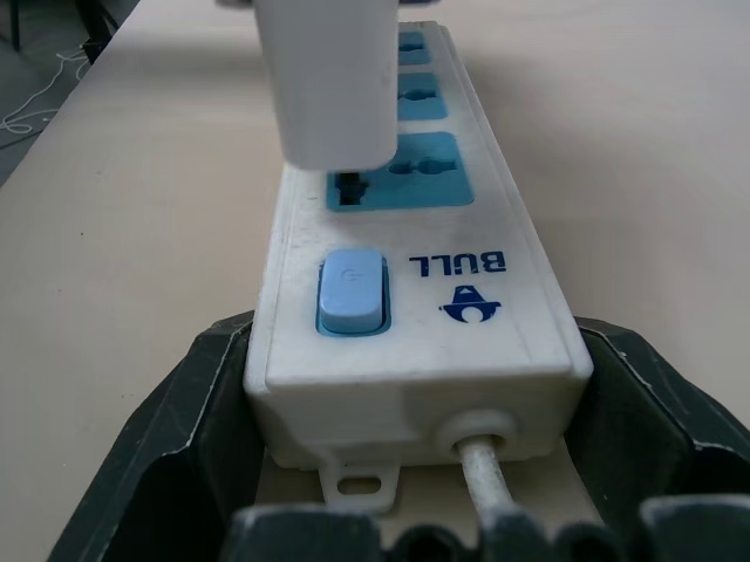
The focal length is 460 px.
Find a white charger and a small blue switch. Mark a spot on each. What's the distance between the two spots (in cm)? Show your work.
White charger: pixel (417, 340), depth ≈ 7.5 cm
Small blue switch: pixel (349, 299), depth ≈ 7.6 cm
Gap across the image ≈ 1.3 cm
Depth gap = 7.6 − 7.5 = 0.1 cm
Straight-line distance = √(gap across the image² + depth gap²) = √(1.3² + 0.1²) = 1.3 cm
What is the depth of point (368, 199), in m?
0.101
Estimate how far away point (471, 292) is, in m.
0.080
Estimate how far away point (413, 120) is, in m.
0.126
